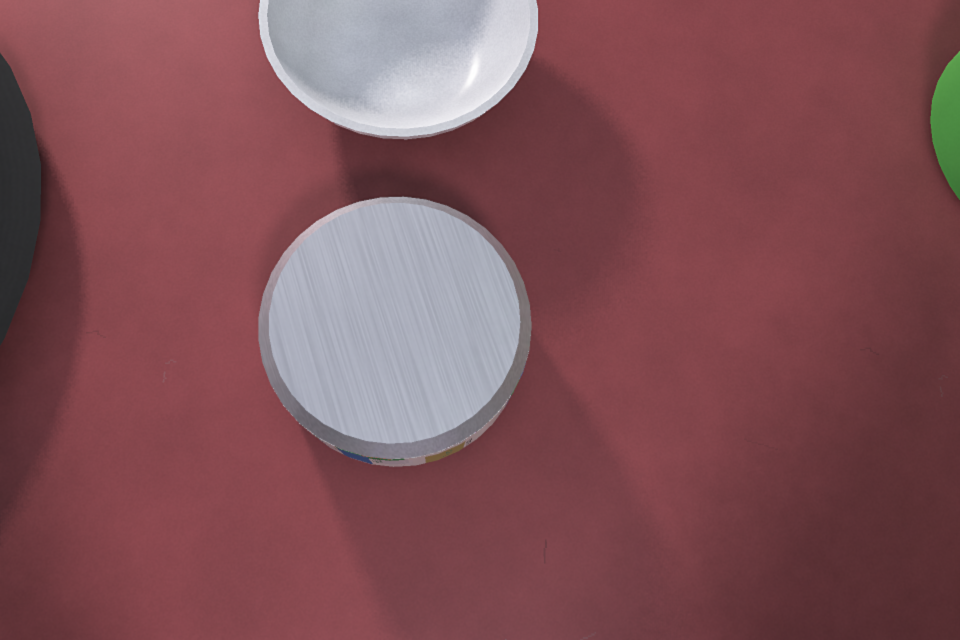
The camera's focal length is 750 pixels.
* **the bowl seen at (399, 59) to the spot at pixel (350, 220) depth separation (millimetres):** 53
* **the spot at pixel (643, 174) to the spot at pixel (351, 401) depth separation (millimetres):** 65
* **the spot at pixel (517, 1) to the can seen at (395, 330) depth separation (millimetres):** 49
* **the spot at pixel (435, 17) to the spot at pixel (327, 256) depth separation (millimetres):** 63
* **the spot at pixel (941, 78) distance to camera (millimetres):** 302
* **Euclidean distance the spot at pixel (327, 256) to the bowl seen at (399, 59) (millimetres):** 100
